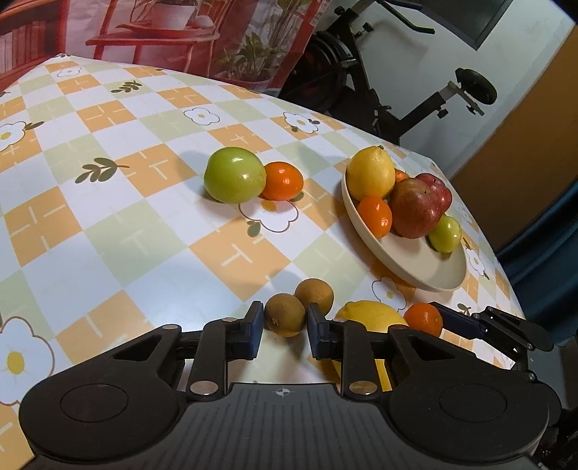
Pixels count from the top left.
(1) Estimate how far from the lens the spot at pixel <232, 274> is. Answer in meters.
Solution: That's 0.18 meters.
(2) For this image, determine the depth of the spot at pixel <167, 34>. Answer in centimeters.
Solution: It's 55 centimeters away.
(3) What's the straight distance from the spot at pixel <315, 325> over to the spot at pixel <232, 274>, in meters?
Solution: About 0.08 meters, straight-line.
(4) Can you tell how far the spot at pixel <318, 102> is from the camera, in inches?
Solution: Roughly 48 inches.
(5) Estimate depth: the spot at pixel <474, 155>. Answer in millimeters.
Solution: Its depth is about 686 millimeters.
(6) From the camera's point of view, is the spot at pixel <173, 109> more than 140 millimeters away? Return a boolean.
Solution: true
